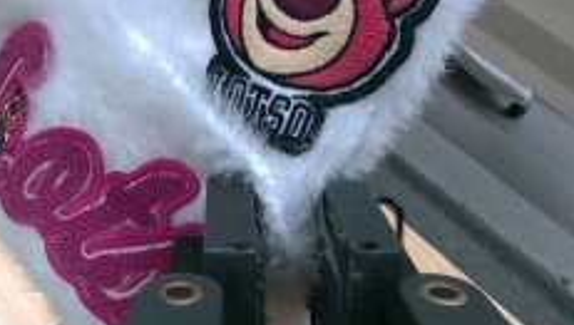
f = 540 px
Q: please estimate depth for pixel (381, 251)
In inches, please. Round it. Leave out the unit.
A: 3
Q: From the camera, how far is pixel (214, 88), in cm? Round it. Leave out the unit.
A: 10
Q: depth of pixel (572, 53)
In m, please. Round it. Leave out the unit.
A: 1.24
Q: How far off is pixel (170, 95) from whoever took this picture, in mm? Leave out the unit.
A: 96
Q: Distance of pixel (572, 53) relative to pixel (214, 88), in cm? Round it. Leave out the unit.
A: 133
